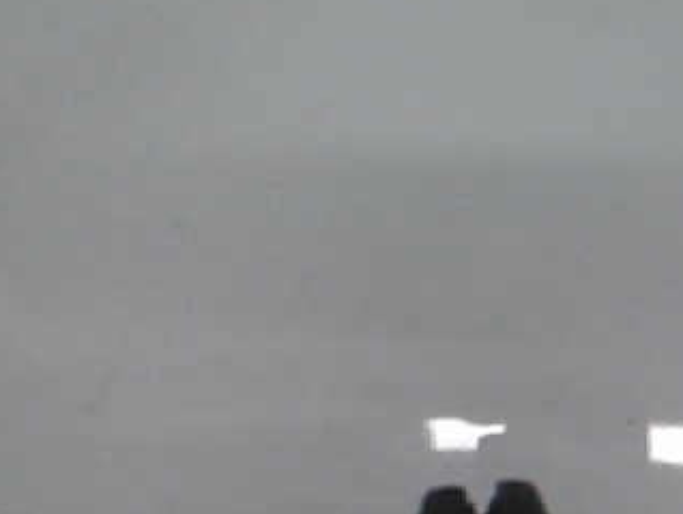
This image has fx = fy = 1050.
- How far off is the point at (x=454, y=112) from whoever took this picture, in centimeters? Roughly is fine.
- Approx. 17cm.
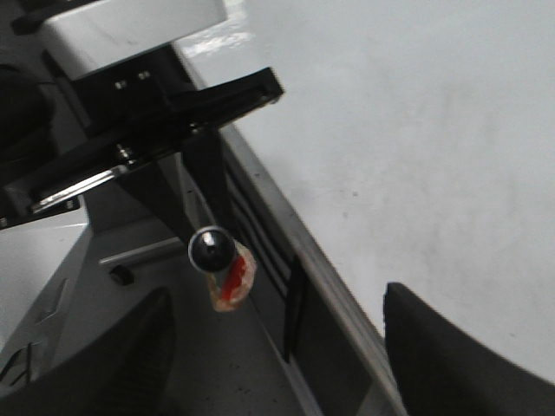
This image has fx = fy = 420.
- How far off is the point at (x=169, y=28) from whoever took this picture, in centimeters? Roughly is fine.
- Approx. 15cm.
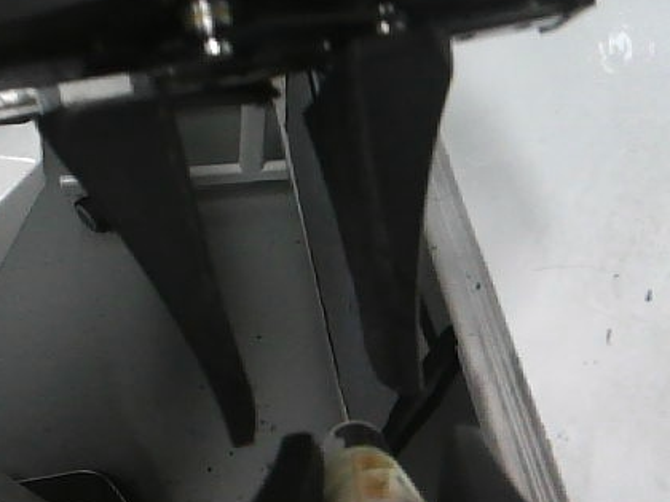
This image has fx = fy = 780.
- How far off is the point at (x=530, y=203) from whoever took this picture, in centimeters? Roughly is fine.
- Approx. 31cm.
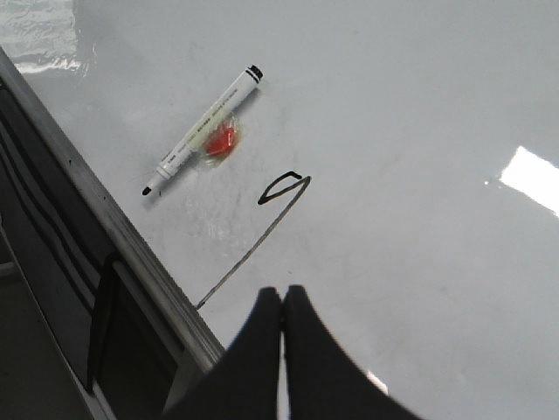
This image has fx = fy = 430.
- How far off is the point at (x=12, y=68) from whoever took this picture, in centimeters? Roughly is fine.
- Approx. 50cm.
